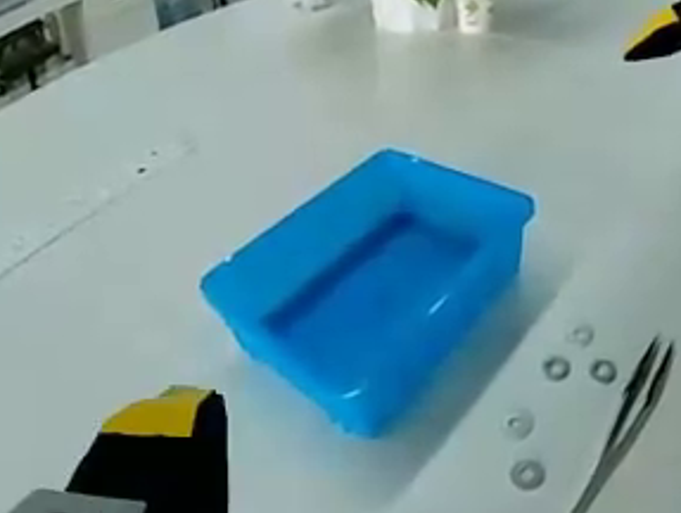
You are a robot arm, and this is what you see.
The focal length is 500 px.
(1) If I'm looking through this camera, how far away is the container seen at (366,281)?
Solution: 0.325 metres from the camera.
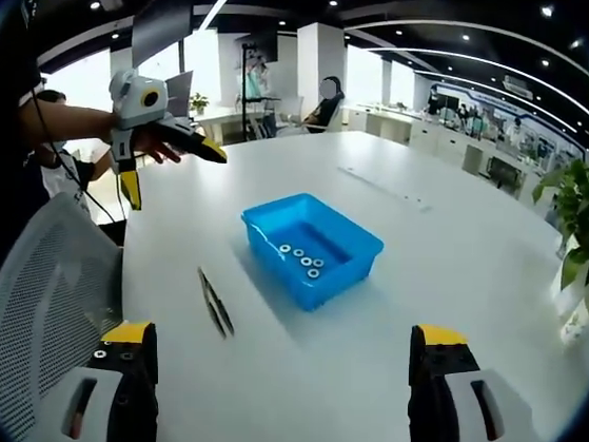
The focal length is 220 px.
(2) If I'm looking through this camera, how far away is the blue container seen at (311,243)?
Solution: 0.336 metres from the camera.
